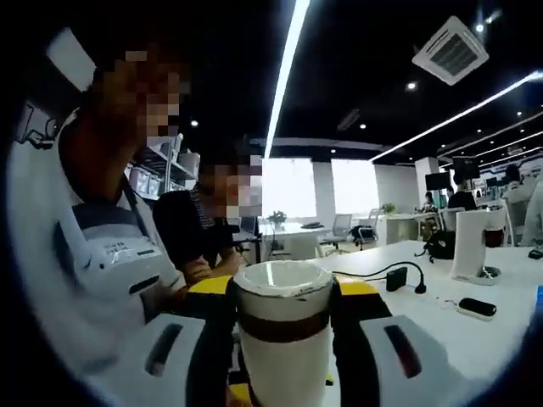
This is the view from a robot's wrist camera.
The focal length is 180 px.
How far is the spot at [307, 182] from me, looking through this camera in cm? Roughly is fine. Don't use digits. Five hundred four centimetres
How far is the spot at [416, 294] from me, looking through this camera in cm? Roughly is fine. Don't use digits. Thirty-four centimetres
How far is the spot at [289, 344] from me, looking through this camera in cm? Roughly is fine. Don't use digits. Eight centimetres
How far is the spot at [399, 158] from me, looking through this camera in cm? Roughly is fine. Don't use digits. Five hundred eight centimetres
How far is the spot at [309, 278] from me, looking through this camera in cm? Roughly is fine. Don't use digits. Ten centimetres
How far is the spot at [282, 171] from me, looking through this camera in cm? Roughly is fine. Don't use digits. Four hundred ninety-six centimetres
distance camera the spot at [271, 123]
Answer in cm. Roughly is fine. Don't use digits. Three hundred seven centimetres
Please determine how far apart the spot at [309, 278] and the spot at [289, 344] are. Answer in cm. Roughly is fine. Don't use digits. Four centimetres
